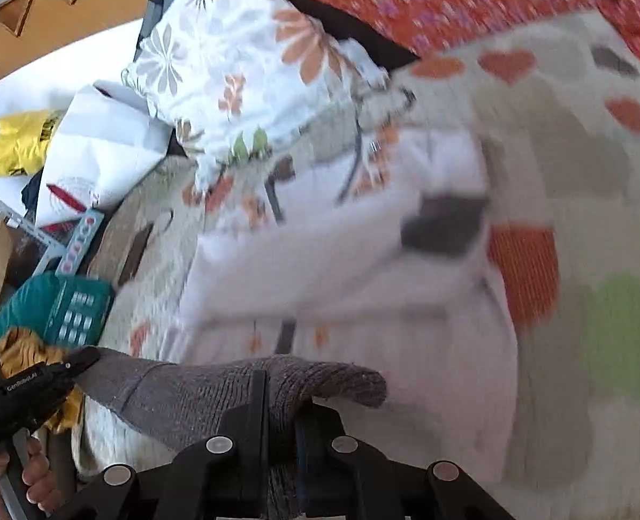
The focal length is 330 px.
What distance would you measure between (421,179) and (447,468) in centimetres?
29.8

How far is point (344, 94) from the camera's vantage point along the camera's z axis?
1.635ft

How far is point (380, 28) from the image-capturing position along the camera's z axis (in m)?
0.469

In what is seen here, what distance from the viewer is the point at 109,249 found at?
0.724m

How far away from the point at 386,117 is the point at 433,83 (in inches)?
3.57

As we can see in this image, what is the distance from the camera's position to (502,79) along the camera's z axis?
1.087 feet

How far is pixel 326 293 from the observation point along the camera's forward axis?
31.9cm

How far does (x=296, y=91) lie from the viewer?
494 millimetres

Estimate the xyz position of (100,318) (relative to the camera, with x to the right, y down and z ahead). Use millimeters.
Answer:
(-486, 122, 609)

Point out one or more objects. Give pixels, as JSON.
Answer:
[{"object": "small grey knitted sock", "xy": [226, 391]}]

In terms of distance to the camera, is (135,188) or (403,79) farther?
(135,188)

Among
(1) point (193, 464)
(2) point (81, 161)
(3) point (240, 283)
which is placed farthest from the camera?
(2) point (81, 161)

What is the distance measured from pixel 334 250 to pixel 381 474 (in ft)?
0.943

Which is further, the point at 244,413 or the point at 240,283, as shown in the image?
the point at 240,283

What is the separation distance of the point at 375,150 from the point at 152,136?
670 millimetres

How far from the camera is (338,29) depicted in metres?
0.474

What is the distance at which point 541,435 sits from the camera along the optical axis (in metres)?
0.153

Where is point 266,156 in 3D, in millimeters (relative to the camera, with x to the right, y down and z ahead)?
(-92, -188, 569)
